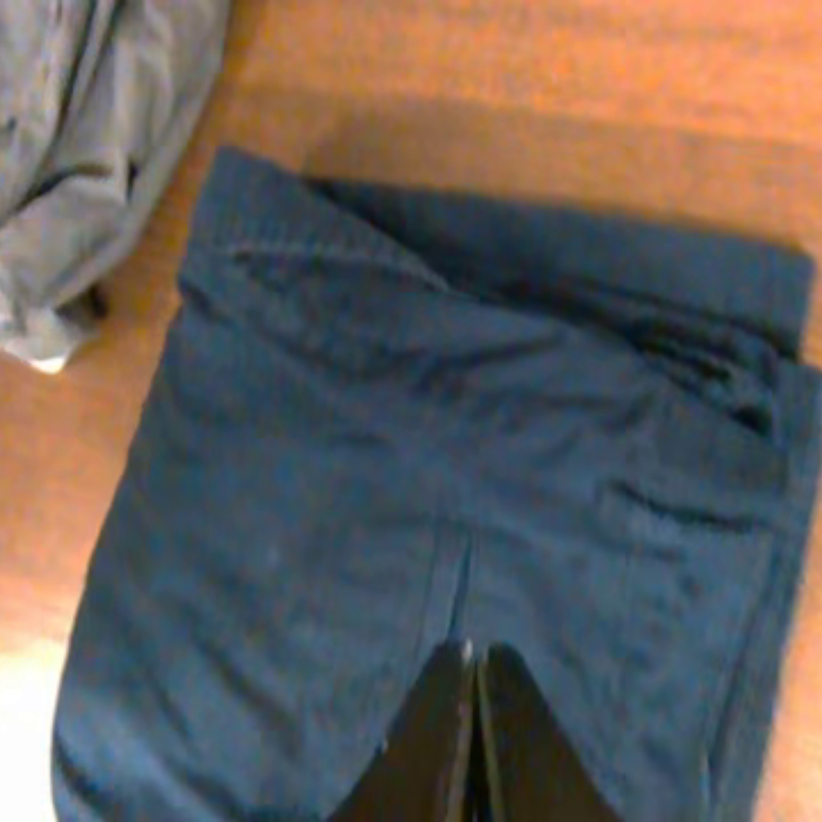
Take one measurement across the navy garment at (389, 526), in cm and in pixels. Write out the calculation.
True size ≈ 25.1 cm
Edge pixels: (121, 479), (793, 597)
Size in pixels = √((793 - 121)² + (597 - 479)²) = 682 px
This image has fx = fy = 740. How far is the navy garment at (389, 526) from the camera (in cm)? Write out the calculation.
Distance = focal length · true size / size in pixels = 740 · 25.1 / 682 = 27.2 cm
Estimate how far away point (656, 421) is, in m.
0.248
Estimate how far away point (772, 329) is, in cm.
25.8
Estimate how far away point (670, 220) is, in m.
0.274
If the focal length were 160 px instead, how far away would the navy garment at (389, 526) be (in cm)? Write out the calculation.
Distance = focal length · true size / size in pixels = 160 · 25.1 / 682 = 5.9 cm
